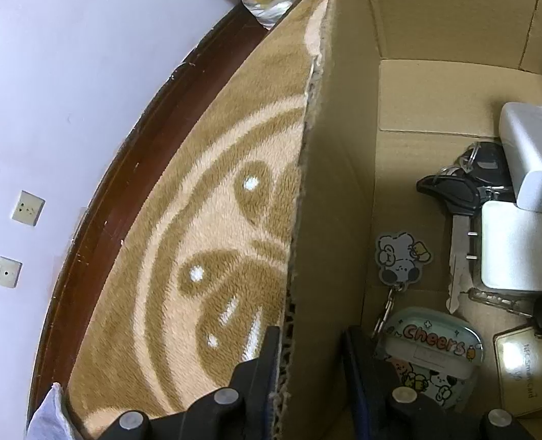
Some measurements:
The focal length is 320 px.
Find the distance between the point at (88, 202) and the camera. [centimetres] It's 90.5 centimetres away.
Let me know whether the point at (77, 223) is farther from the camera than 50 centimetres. yep
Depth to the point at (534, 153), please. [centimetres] I'd estimate 10.6 centimetres.
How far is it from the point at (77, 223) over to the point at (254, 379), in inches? 40.6 inches
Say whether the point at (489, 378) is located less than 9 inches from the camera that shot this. yep
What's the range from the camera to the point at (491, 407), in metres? I'd say 0.111 metres.
